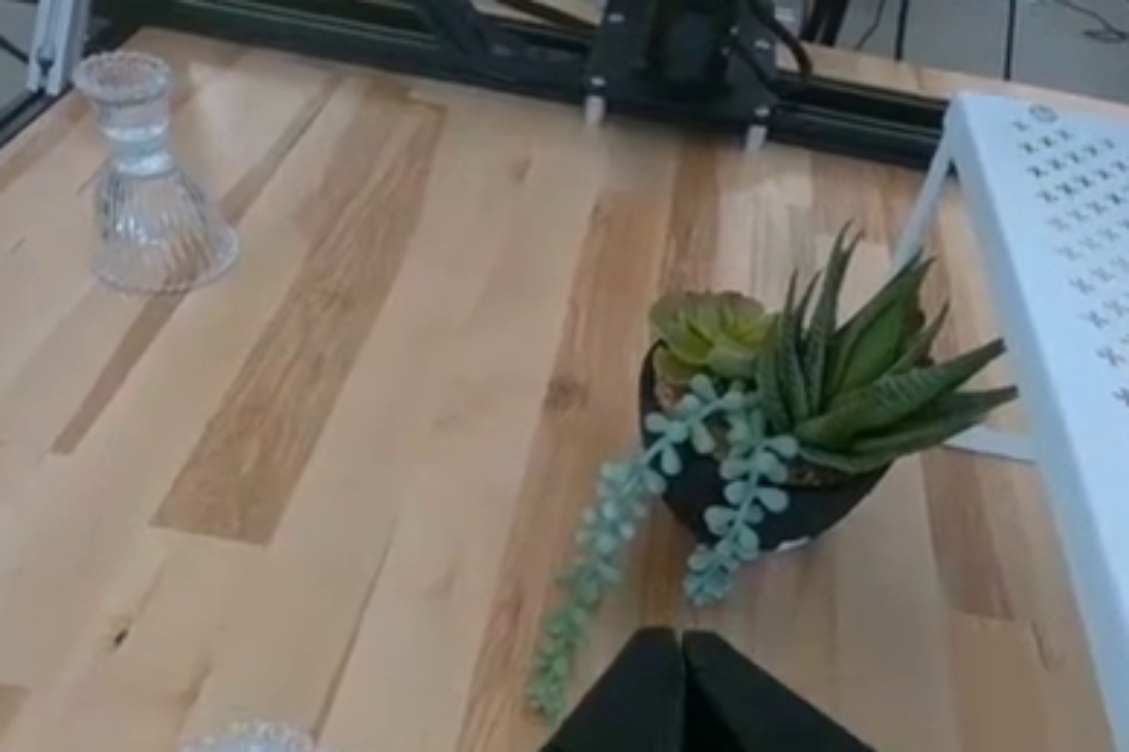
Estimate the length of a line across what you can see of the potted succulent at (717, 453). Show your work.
True span: about 8.8 cm
Edges: (648, 354), (783, 547)
Span in pixels = sqrt((783 - 648)^2 + (547 - 354)^2) = 236 px
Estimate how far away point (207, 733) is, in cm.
30.3
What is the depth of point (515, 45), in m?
0.623
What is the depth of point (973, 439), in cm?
44.9
